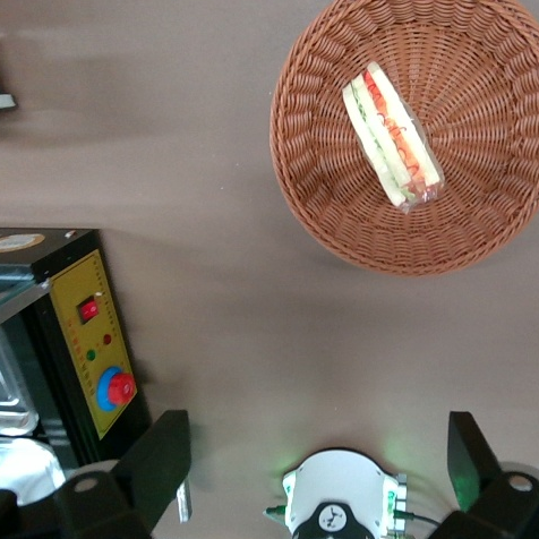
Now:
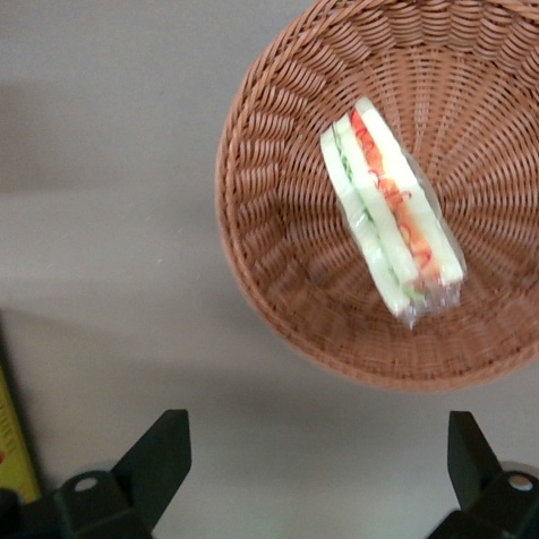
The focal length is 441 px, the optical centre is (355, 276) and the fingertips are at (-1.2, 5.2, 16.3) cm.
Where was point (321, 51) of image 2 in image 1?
[343, 29]
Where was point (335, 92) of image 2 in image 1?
[352, 57]
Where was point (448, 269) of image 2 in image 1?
[429, 175]
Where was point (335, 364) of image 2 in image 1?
[354, 256]
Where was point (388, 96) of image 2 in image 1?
[390, 60]
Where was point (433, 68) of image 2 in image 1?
[422, 38]
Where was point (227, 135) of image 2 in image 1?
[278, 90]
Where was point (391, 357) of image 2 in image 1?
[394, 253]
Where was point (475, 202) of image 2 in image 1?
[453, 136]
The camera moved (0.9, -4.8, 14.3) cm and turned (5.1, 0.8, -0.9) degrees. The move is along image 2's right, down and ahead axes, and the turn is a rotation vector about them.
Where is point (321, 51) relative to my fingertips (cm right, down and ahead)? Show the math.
Same point in image 1: (343, 29)
Lens distortion: small, but the shift is too small to rely on once the turn is undone
Estimated depth ~ 28.8 cm
Right of the camera = (x - centre x) * depth / focal length = (321 - 355) * 28.8 / 441 = -2.2 cm
Down from the camera = (y - centre y) * depth / focal length = (51 - 276) * 28.8 / 441 = -14.7 cm
Offset = (right, down, depth) - fingertips = (-2.2, -14.7, 28.8) - (-1.2, 5.2, 16.3) = (-1.0, -19.9, 12.5) cm
Would closing now pinch that exact spot? no
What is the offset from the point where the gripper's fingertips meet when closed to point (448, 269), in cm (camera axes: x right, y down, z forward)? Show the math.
Same point in image 1: (429, 175)
Lens distortion: small
With the camera's turn undone = (429, 175) rotated by (-5.1, -0.8, 0.9) degrees = (423, 217)
Disparity in y = 217 - 269 = -52 px
Pixels from centre = 217 - 276 = -59 px
Depth = (focal length * move down - pixels from centre * move ahead) / disparity = (441 * (-4.8) - (-59) * 14.3) / (-52) = (-2116.8 - (-843.7)) / (-52) = -1273.1 / (-52) = 24.5 cm
Right of the camera = (x - centre x) * depth / focal length = (448 - 355) * 24.5 / 441 = 5.2 cm
Down from the camera = (y - centre y) * depth / focal length = (269 - 276) * 24.5 / 441 = -0.4 cm
Offset = (right, down, depth) - fingertips = (5.2, -0.4, 24.5) - (-1.2, 5.2, 16.3) = (6.4, -5.6, 8.2) cm
Would closing now pinch that exact spot? no
